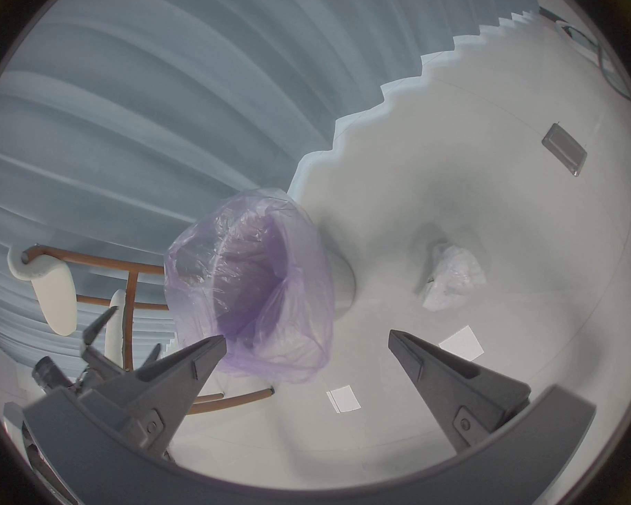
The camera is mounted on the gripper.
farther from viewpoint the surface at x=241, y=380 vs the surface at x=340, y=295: the surface at x=241, y=380
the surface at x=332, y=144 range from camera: 498 mm
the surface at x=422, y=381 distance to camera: 62 mm
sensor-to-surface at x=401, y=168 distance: 390 mm
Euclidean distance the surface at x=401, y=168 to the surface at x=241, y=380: 878 mm
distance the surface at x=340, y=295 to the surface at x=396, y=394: 240 mm
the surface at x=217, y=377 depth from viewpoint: 664 mm
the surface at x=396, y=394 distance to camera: 282 mm
